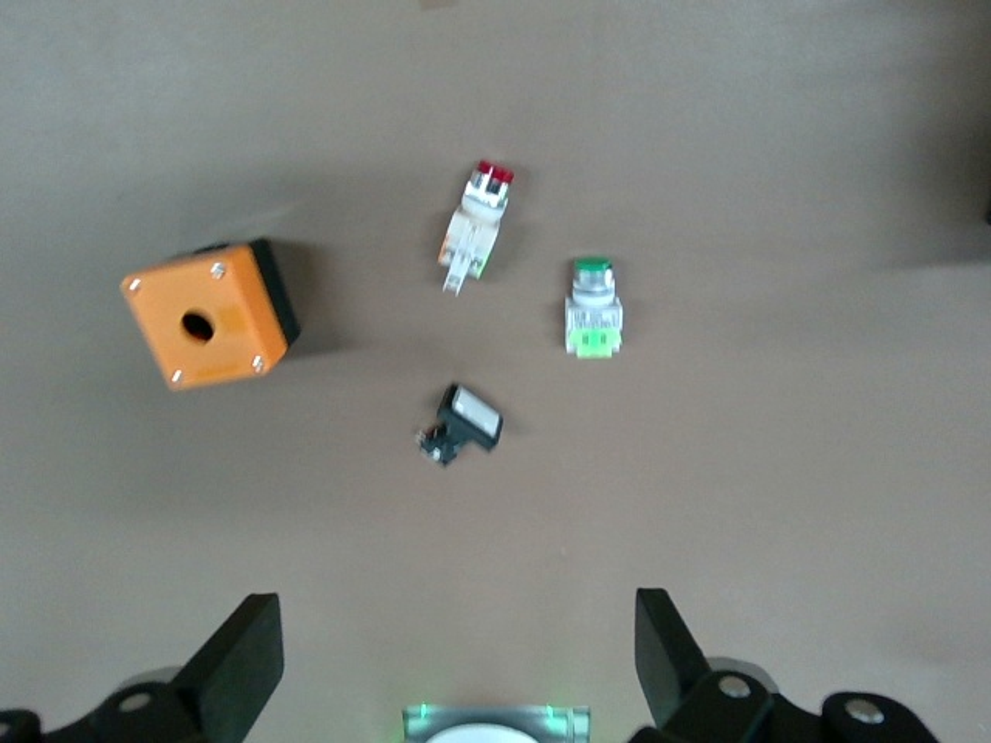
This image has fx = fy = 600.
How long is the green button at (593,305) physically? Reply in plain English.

Approximately 69 mm.

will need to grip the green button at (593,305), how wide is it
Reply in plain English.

37 mm wide.

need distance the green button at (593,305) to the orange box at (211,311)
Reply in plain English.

They're about 246 mm apart.

